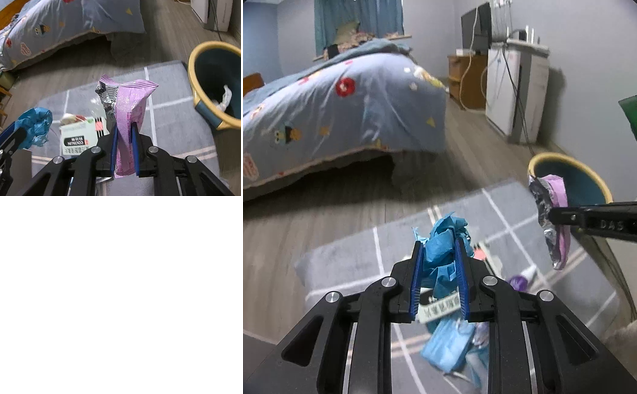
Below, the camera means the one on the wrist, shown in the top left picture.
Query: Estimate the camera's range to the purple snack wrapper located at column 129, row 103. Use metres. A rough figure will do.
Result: Depth: 0.11 metres.
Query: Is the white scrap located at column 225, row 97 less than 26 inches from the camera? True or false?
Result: True
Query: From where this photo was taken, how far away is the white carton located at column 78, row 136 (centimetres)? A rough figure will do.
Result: 24 centimetres from the camera.
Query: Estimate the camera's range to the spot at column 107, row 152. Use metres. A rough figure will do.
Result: 0.08 metres, roughly.
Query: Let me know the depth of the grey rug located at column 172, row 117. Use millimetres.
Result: The grey rug located at column 172, row 117 sits about 242 millimetres away.
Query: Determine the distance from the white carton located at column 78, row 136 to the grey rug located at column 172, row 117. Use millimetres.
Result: Looks like 200 millimetres.
